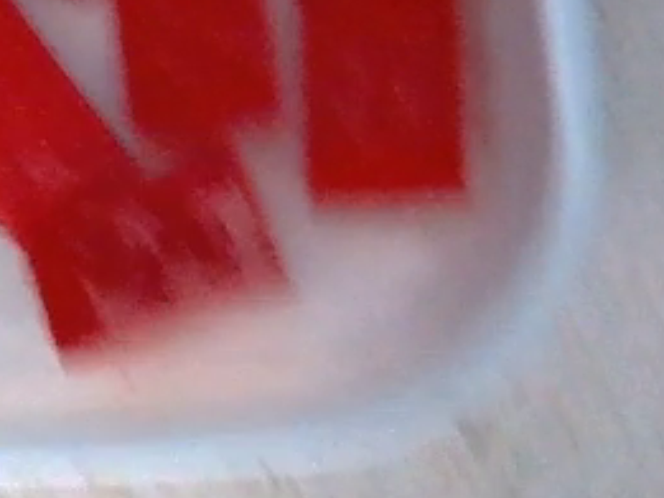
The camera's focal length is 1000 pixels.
farther from camera: the red bricks at 184,41 or the white tub at 161,443?
The red bricks.

Report the depth value at the point at 202,356. [millimeters]
About 216 millimeters.

Which is at a greater distance from the camera, the point at 171,402 or the point at 563,227?
The point at 171,402.

Need depth of the point at 3,224 from the camera. [millimeters]
About 200 millimeters.

How far away does the point at 189,34 sit from the point where this was shot (millimeters)?
About 201 millimeters.

